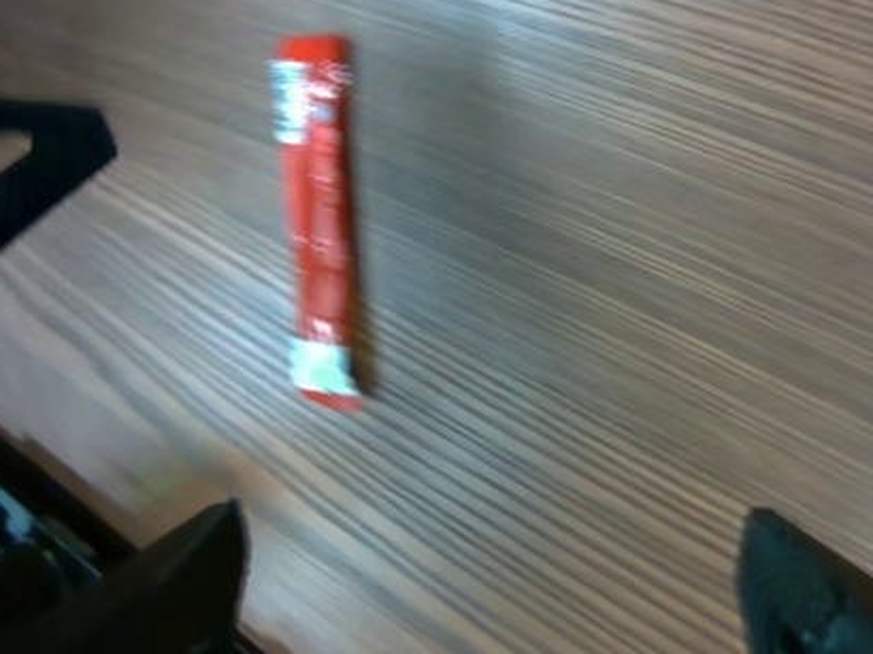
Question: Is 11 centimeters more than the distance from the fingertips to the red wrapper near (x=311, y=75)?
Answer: No

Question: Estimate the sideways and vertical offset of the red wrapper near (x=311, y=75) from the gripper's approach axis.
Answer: Left: 7.4 centimeters, up: 3.3 centimeters

